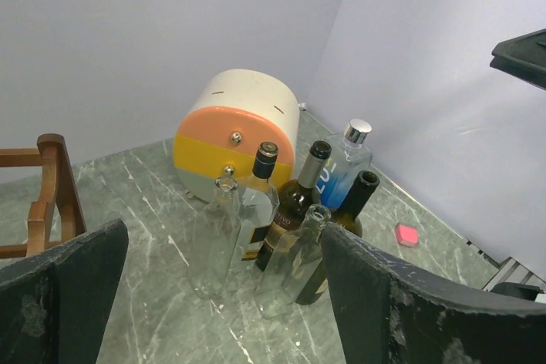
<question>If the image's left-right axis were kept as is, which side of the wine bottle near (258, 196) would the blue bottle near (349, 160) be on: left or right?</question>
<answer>Right.</answer>
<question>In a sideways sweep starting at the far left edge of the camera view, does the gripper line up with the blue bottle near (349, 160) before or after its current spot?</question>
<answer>After.</answer>
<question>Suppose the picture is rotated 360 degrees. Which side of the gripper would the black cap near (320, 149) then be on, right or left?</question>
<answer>Right.</answer>
